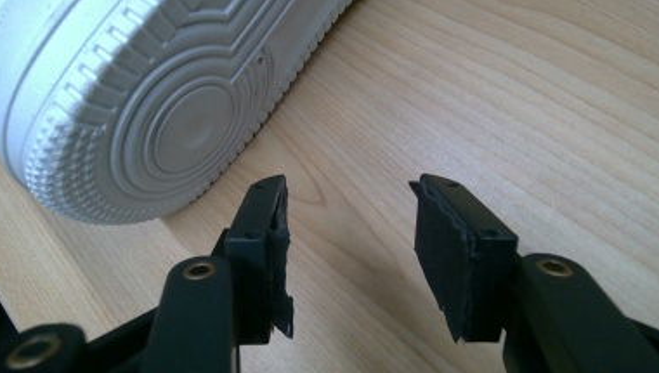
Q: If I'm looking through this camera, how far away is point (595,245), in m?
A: approx. 0.131 metres
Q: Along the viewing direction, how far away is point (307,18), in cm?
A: approx. 13.6 centimetres
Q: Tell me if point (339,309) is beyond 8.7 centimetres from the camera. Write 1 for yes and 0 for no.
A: 1
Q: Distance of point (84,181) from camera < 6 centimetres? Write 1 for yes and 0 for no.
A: 0
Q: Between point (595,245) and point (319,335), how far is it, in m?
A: approx. 0.100 metres
